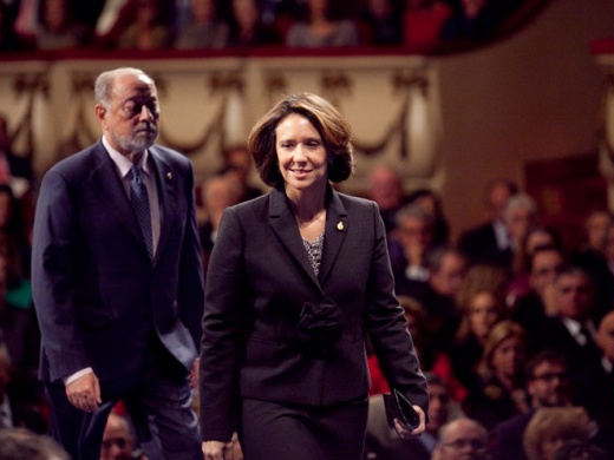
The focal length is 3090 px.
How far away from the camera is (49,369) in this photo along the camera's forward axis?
31.1 feet

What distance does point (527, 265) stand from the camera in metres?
16.2

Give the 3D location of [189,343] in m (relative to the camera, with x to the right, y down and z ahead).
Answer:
(-0.37, 0.36, 9.69)

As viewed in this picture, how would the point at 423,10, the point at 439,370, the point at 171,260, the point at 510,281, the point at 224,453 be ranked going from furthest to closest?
1. the point at 423,10
2. the point at 510,281
3. the point at 439,370
4. the point at 171,260
5. the point at 224,453

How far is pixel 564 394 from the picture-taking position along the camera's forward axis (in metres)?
13.1

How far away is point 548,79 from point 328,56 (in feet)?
5.48

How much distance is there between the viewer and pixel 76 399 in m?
9.12

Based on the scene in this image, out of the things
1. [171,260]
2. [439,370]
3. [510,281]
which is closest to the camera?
[171,260]

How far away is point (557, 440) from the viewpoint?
12.4 metres

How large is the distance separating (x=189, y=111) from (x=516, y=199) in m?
4.01

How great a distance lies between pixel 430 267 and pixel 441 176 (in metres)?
3.47

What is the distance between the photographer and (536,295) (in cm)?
1516

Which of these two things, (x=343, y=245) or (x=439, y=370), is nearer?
(x=343, y=245)

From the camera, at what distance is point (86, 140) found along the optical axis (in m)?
21.0

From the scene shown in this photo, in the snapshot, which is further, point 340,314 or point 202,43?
point 202,43

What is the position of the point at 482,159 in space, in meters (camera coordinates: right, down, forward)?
(1.14, -0.46, 20.04)

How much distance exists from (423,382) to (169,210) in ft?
5.36

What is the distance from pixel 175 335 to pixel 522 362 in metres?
4.12

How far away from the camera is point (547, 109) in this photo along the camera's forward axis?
67.3 feet

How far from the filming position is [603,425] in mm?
13067

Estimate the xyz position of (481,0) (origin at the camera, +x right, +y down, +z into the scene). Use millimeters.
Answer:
(1086, -1433, 19270)

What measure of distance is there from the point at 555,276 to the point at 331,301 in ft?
23.3

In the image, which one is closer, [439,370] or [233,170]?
[439,370]
